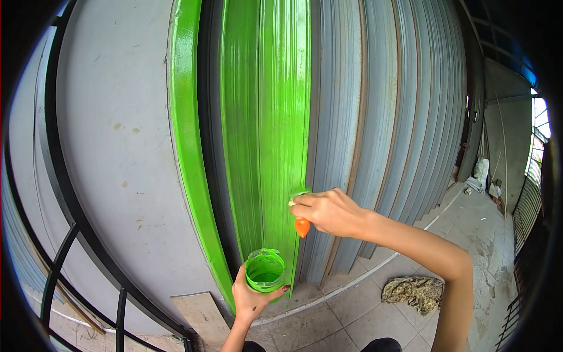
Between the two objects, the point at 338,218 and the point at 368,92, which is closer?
the point at 338,218

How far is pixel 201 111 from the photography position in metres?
0.295

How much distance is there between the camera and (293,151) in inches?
15.17

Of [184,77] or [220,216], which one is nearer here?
[184,77]

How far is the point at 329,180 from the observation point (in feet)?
1.626

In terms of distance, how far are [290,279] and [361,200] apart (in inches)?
14.94

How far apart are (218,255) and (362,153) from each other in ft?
1.632

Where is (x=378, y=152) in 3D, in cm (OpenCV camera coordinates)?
(31.5, -9.6, 50.8)

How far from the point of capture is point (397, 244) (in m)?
0.217

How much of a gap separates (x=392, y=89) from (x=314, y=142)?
306 millimetres

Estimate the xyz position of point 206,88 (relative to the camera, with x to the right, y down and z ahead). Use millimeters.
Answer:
(-131, -169, 273)

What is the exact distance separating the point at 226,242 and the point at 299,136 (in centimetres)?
31.7

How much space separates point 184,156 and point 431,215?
1.653m

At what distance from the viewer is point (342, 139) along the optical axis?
43.4 centimetres

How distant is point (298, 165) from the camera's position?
39.6 centimetres

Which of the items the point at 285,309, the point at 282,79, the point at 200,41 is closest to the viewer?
the point at 200,41

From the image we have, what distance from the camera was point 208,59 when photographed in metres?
0.246

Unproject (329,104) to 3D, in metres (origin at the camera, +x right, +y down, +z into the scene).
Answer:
(0.125, -0.193, 0.409)

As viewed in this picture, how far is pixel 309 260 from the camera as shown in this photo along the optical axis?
2.170ft

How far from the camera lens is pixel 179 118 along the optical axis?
220 millimetres

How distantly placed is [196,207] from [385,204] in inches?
27.99

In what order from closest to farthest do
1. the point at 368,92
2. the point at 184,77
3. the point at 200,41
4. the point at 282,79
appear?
the point at 184,77, the point at 200,41, the point at 282,79, the point at 368,92

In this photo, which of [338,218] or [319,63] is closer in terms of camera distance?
[338,218]
